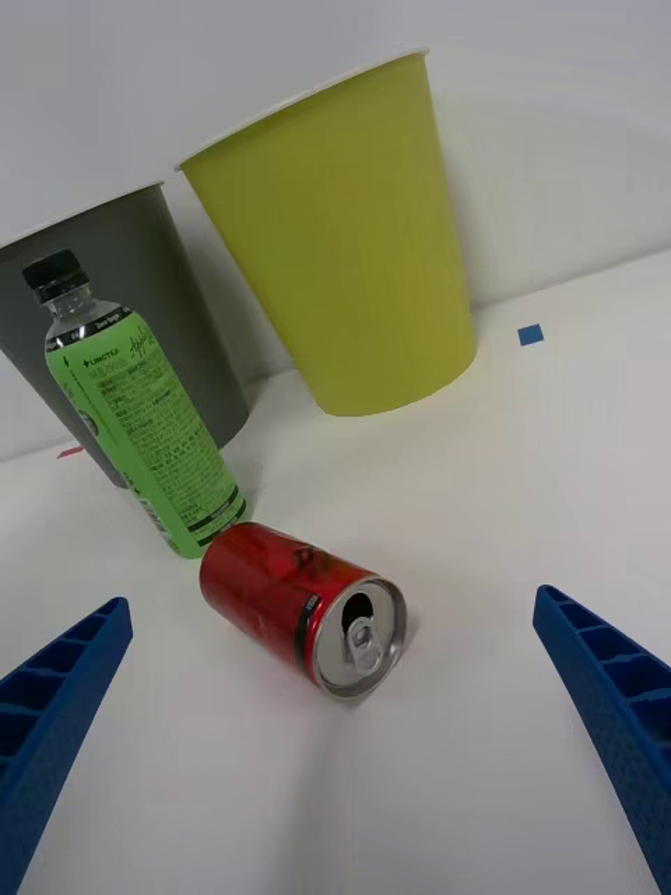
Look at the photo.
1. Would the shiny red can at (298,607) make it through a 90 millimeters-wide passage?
yes
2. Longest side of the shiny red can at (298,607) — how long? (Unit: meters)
about 0.110 meters
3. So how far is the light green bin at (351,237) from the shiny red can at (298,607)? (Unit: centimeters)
about 26.5 centimeters
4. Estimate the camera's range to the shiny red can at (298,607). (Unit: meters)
about 0.225 meters
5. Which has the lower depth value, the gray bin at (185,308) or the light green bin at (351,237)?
the light green bin
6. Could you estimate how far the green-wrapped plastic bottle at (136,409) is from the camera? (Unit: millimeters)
about 326 millimeters
